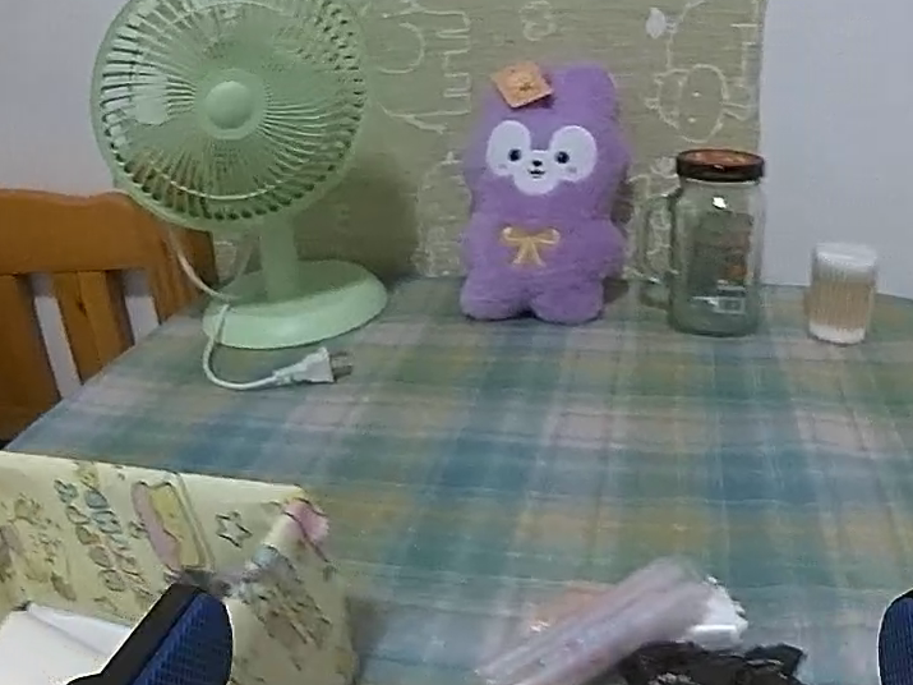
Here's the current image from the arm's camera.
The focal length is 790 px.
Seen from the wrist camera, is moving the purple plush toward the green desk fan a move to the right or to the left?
left
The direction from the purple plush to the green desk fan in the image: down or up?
up
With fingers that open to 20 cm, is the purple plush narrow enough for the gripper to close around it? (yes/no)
yes
